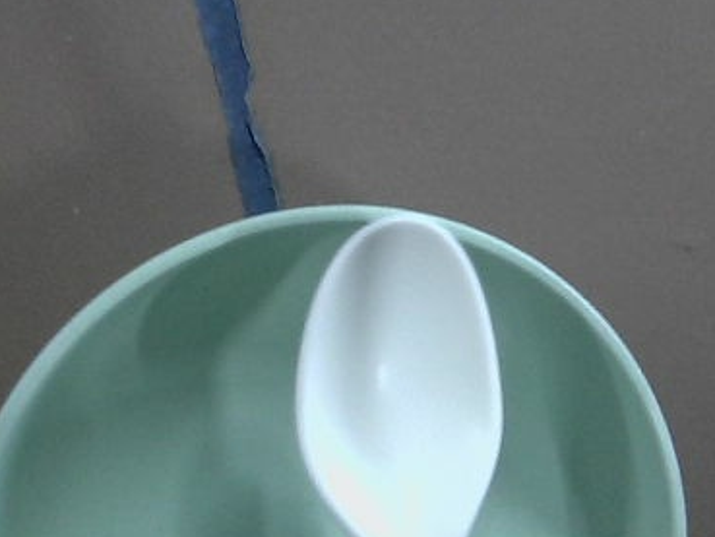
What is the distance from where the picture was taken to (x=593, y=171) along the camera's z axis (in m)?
0.232

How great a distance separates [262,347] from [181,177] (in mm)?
45

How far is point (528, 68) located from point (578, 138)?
22 millimetres

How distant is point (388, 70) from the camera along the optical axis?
22.0 centimetres

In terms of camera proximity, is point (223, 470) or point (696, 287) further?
point (696, 287)

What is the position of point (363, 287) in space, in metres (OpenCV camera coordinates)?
(0.001, 0.004, 0.168)

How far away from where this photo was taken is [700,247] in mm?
239

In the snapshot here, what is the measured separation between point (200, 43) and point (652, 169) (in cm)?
11.9

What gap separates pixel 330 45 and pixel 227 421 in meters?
0.092

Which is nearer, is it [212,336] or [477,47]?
[212,336]

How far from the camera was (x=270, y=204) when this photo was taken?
0.709ft

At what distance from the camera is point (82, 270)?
0.208m

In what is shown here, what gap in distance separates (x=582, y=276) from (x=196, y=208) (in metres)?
0.099

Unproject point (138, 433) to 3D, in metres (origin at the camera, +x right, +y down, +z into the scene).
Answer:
(-0.047, 0.035, 0.193)

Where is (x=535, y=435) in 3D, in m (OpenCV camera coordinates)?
(0.042, 0.040, 0.214)

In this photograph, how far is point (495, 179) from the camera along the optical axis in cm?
22.7

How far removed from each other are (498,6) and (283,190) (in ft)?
0.234

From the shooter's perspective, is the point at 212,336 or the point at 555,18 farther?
the point at 555,18

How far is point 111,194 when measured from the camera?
0.209 m

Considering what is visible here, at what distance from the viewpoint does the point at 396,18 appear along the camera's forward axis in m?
0.221

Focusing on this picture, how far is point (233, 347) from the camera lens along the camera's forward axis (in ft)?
0.655
